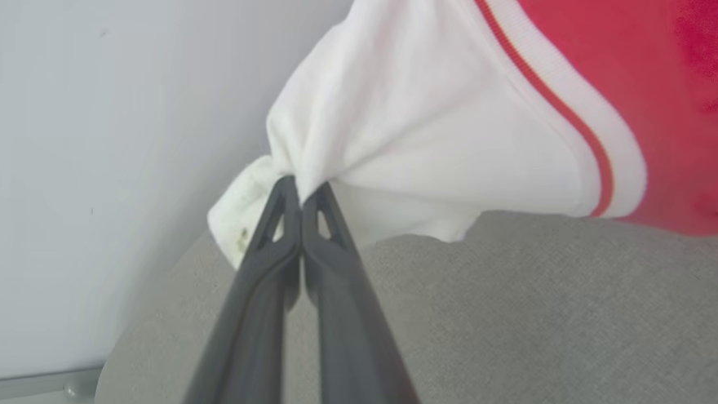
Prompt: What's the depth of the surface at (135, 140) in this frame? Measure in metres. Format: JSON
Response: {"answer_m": 0.404}

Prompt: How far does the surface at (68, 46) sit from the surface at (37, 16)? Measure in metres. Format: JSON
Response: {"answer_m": 0.038}

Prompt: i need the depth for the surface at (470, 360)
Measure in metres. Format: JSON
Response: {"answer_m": 0.289}

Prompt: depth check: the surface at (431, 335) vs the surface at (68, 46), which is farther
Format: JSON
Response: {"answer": "surface at (68, 46)"}

